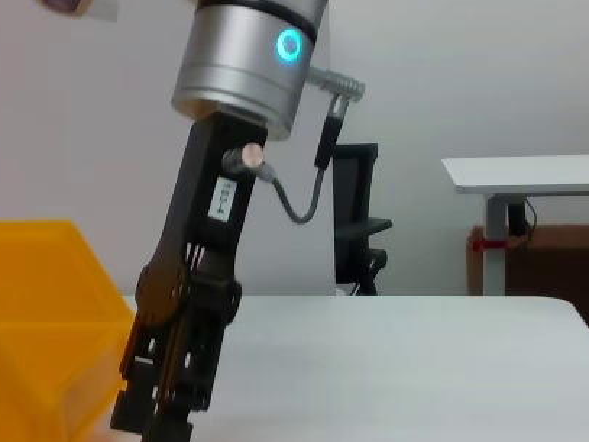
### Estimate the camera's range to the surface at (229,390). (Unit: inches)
22

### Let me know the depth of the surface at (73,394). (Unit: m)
0.42

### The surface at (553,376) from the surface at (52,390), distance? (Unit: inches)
13

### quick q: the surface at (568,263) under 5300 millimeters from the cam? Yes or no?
Yes.

